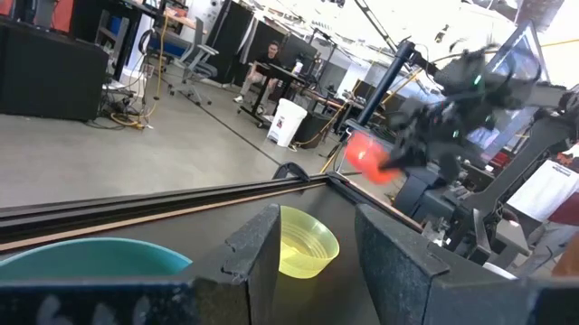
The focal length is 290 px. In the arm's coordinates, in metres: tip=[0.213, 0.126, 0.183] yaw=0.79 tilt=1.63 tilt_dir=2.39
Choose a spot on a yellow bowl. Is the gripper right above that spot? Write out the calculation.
Yellow bowl: at (306, 243)
Spot straight below the gripper: below the image
Gap right in the image ≈ 0.094 m
Gap up in the image ≈ 0.310 m
Image right, in the arm's axes = (cos(yaw), sin(yaw)) = (cos(0.79), sin(0.79)) = (0.704, 0.710)
Image up, in the arm's axes = (-sin(yaw), cos(yaw)) = (-0.710, 0.704)
Move = gap right × image right + gap up × image up = 0.094 × (0.704, 0.710) + 0.310 × (-0.710, 0.704) = (-0.154, 0.285) m
Goal = tip + move = (0.213, 0.126) + (-0.154, 0.285) = (0.059, 0.411) m
Distance to move = √((-0.154)² + 0.285²) = 0.324 m
Lined up (within 0.02 m)? 0.324 ≥ 0.02, so no
